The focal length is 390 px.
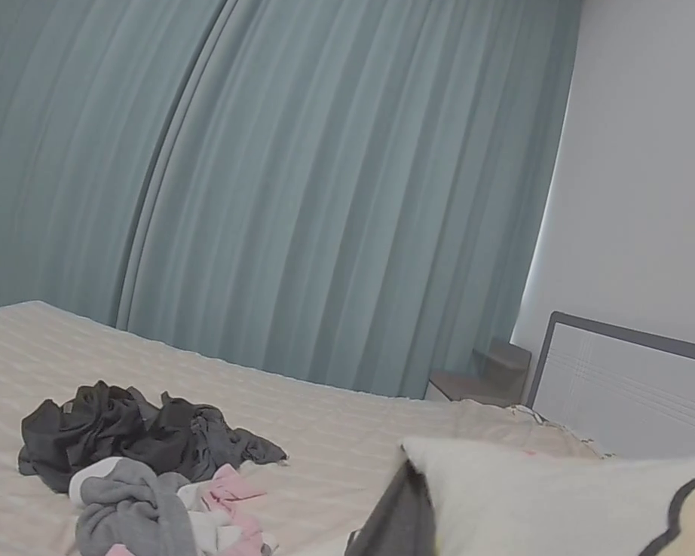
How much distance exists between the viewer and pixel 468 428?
109.7cm

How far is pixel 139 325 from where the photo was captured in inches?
60.95

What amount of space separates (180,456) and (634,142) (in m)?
1.686

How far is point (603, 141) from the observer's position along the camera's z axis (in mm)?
1378

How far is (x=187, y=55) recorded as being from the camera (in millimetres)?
1490

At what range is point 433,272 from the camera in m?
1.711

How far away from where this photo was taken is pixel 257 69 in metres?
1.534

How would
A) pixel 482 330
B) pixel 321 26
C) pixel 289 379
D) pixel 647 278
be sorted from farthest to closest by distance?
pixel 482 330, pixel 321 26, pixel 289 379, pixel 647 278

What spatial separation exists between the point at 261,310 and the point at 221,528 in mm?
1148

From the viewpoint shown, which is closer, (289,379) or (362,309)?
(289,379)

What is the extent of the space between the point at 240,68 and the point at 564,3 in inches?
71.24

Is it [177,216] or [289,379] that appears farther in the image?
[177,216]

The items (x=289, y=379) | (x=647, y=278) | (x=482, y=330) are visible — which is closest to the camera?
(x=647, y=278)

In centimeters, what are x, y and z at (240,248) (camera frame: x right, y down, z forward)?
(-43.4, -11.3, 158.2)

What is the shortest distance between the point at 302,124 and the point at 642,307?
1.465 meters

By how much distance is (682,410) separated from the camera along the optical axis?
0.753 m

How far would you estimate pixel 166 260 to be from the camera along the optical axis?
1554mm

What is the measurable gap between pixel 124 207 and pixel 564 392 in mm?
1853

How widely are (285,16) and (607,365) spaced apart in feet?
6.242

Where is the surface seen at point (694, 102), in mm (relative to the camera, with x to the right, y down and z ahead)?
(1142, -599, 896)

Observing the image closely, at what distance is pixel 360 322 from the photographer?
5.439 ft

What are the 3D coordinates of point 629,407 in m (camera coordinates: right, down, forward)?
(0.824, 0.410, 0.942)
